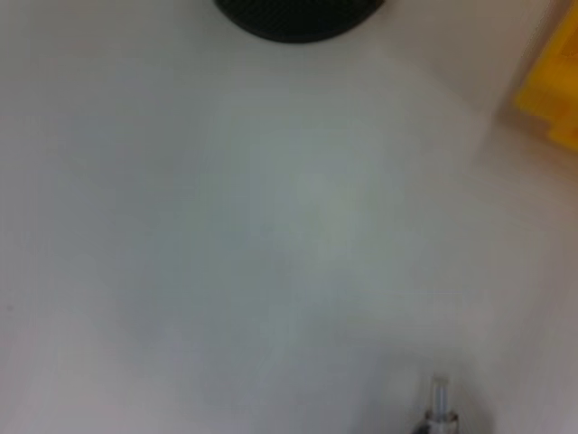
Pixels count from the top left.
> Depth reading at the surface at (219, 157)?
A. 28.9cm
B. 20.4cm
B
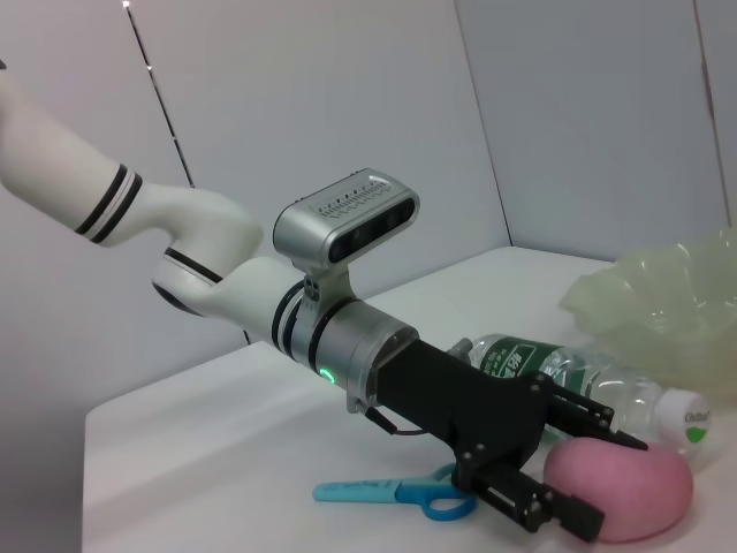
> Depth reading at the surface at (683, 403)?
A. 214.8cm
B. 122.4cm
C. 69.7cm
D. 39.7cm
D
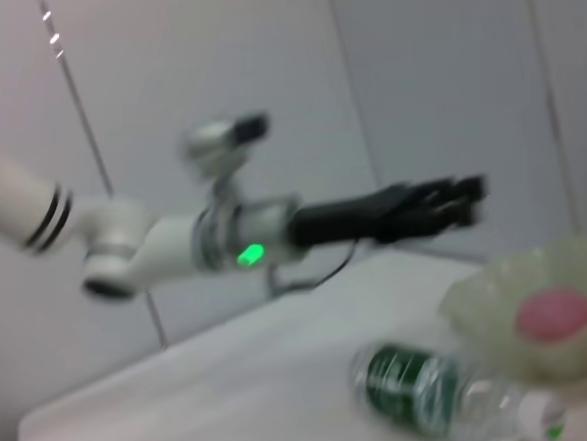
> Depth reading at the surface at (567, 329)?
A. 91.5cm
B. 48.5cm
B
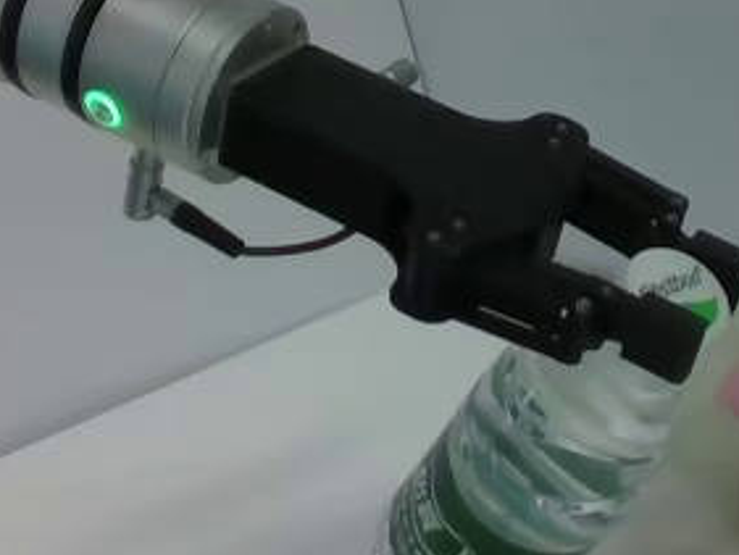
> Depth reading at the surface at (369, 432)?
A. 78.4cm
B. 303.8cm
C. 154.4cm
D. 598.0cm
A
